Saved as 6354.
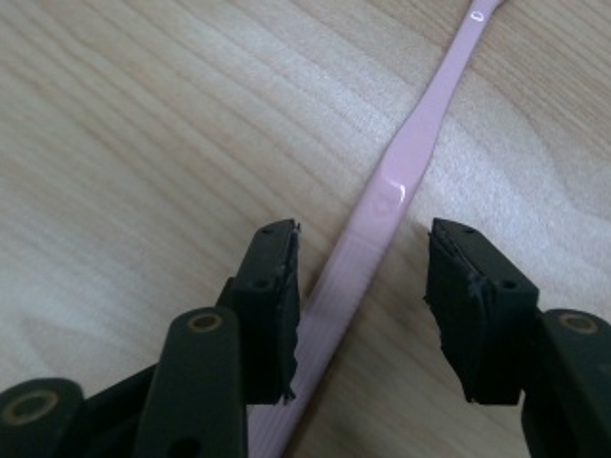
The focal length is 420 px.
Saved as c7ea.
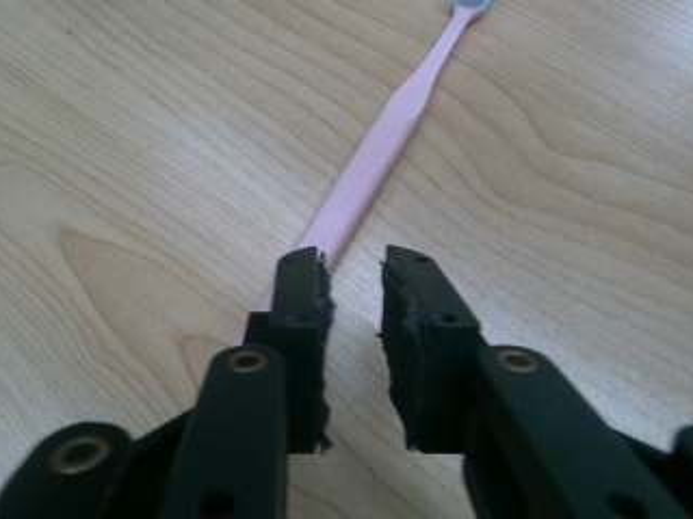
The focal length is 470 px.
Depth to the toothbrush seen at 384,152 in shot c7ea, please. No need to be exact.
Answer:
The toothbrush seen at 384,152 in shot c7ea sits about 15 cm away.
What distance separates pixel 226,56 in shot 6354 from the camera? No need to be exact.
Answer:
About 12 cm from the camera.
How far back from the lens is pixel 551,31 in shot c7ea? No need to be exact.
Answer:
18 cm, roughly.
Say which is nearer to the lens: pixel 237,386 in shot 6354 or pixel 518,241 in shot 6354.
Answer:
That's pixel 237,386 in shot 6354.
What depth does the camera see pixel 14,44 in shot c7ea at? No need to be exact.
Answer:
Estimated at 18 cm.
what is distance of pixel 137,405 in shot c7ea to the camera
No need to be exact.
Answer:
Somewhere near 13 cm.
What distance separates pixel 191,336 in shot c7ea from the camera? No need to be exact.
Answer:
That's 13 cm.
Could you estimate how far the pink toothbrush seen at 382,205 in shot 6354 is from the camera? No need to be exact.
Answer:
11 cm.
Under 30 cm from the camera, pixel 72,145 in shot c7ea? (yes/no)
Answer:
yes
